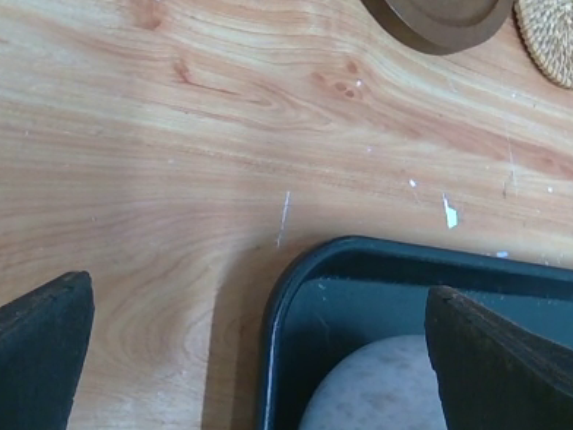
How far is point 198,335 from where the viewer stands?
0.20 m

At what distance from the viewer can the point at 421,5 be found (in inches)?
9.99

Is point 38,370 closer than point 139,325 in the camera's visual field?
Yes

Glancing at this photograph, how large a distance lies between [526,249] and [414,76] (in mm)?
113

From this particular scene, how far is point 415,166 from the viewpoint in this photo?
10.31 inches

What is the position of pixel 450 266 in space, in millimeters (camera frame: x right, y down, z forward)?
(68, 22, 241)

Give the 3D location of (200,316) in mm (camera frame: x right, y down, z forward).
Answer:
(-30, 36, 201)

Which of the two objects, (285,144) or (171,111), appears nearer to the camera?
(171,111)

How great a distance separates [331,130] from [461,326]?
0.13 meters

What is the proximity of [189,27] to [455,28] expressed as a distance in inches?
5.05

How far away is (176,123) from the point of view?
0.652 ft

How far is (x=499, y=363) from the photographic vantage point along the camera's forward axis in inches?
4.08

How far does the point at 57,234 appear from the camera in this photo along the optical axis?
0.574 ft

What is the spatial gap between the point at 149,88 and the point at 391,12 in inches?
4.43

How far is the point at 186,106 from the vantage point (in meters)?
0.20

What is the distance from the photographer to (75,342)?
0.13m

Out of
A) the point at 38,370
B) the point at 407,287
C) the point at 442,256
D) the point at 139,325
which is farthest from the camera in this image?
the point at 407,287

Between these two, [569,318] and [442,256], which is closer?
[442,256]

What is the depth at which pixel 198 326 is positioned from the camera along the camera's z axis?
200mm

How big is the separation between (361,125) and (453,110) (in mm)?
59

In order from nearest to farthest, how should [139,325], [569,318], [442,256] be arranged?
[139,325] → [442,256] → [569,318]

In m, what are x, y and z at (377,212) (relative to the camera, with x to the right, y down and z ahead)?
(0.039, -0.001, 0.248)

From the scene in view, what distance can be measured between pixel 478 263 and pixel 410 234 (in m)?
0.03
